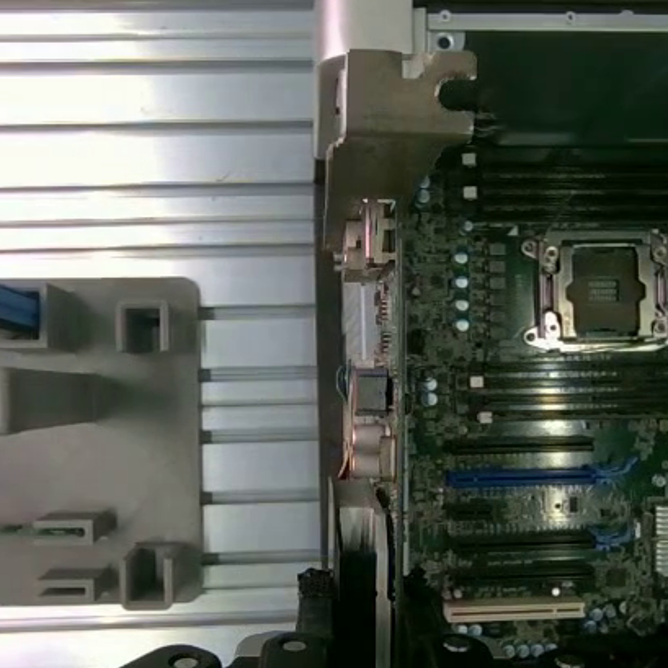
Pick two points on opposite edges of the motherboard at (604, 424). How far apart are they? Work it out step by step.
Real size ~ 30.1 cm
Endpoints: (600, 633), (610, 154)
Size in pixels = sqrt((610 - 600)**2 + (633 - 154)**2) = 479 px
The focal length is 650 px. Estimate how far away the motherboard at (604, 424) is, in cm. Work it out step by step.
Distance = focal length * real size / size in pixels = 650 * 30.1 / 479 = 40.8 cm
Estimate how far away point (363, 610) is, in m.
0.141
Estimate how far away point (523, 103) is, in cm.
33.7
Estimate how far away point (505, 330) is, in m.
0.402
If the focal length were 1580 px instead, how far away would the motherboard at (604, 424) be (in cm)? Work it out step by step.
Distance = focal length * real size / size in pixels = 1580 * 30.1 / 479 = 99.3 cm
